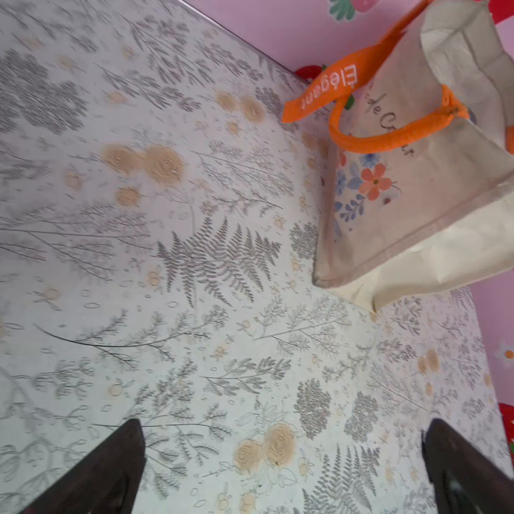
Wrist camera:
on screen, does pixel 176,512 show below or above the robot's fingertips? below
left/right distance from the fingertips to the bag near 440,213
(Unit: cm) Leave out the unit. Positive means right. 15
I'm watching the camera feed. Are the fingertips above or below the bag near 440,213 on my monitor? below
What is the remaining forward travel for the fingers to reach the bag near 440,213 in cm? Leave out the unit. 22
